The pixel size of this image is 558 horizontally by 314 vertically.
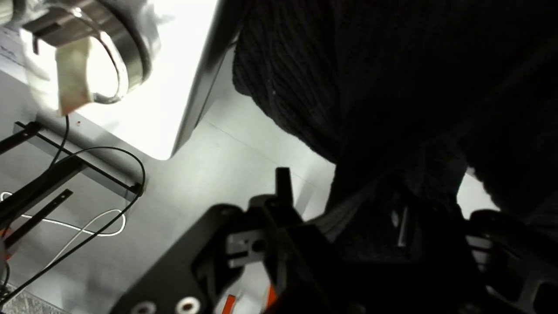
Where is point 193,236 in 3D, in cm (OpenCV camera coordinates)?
(-2.7, 2.6, 10.3)

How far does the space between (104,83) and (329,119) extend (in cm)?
11.1

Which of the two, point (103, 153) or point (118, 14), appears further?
point (103, 153)

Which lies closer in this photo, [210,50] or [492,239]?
[492,239]

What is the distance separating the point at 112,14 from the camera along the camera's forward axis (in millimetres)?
143

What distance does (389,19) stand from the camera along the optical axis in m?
0.13

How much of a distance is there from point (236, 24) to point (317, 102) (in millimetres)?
56

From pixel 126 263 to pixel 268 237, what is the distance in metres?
2.07

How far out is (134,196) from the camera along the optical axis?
149.5 centimetres

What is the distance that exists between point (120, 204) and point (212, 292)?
5.604ft

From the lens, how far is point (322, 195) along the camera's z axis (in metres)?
1.38

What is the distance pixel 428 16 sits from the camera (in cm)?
12.6

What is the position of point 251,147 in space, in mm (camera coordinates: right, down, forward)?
(-115, -41, 1321)

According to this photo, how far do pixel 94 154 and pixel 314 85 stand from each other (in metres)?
1.57

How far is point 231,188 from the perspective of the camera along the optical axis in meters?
1.45

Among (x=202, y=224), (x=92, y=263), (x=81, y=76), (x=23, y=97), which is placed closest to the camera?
(x=202, y=224)

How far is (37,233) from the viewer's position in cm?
182.6

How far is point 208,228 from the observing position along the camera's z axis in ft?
0.35

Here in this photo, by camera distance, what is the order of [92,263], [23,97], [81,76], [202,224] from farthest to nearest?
[92,263], [23,97], [81,76], [202,224]

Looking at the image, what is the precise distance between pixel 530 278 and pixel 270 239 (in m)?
0.09

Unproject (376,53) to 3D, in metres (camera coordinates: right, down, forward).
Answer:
(0.041, -0.044, 0.135)

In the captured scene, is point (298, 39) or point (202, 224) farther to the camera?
point (298, 39)

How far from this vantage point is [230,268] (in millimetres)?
117
